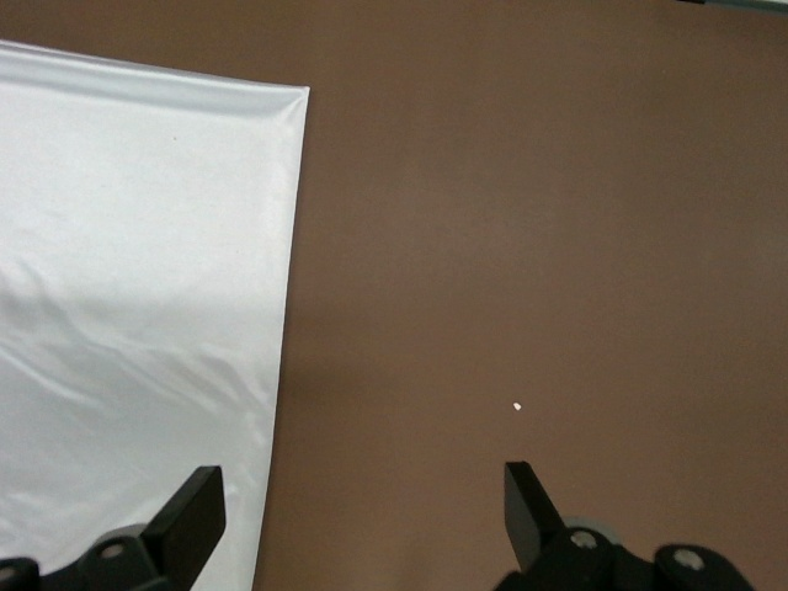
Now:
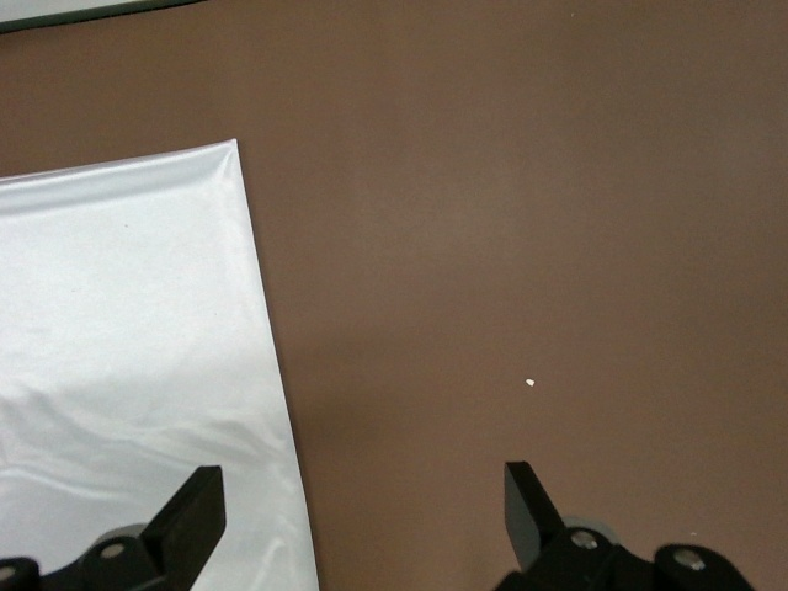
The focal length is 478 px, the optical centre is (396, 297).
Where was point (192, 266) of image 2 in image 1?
[229, 198]
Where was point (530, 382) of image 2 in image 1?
[516, 406]
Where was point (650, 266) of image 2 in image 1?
[660, 331]
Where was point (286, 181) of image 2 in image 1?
[345, 144]
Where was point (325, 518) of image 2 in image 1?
[284, 479]
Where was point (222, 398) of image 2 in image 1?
[219, 335]
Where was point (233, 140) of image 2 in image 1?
[306, 88]
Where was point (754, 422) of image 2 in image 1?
[707, 502]
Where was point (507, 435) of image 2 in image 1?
[481, 449]
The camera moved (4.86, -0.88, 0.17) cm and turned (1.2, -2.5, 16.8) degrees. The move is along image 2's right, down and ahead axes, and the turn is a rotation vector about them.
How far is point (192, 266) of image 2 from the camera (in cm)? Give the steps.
In image 1: (229, 198)
Lens distortion: small
Corrected for the turn = (229, 198) rotated by (-1.2, 2.5, -16.8) degrees = (233, 258)
Disparity in x = 233 - 192 = 41 px
Pixels from centre = 233 - 396 = -163 px
Depth = (focal length * move right - pixels from centre * move ahead) / disparity = (478 * 4.86 - (-163) * 0.17) / 41 = (2323.08 - (-27.71)) / 41 = 2350.79 / 41 = 57.3 cm
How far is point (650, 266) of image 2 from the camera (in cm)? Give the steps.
In image 1: (660, 331)
Lens distortion: small
Corrected for the turn = (660, 331) rotated by (-1.2, 2.5, -16.8) degrees = (688, 259)
Disparity in x = 688 - 650 = 38 px
Pixels from centre = 688 - 396 = 292 px
Depth = (focal length * move right - pixels from centre * move ahead) / disparity = (478 * 4.86 - 292 * 0.17) / 38 = (2323.08 - 49.64) / 38 = 2273.44 / 38 = 59.8 cm
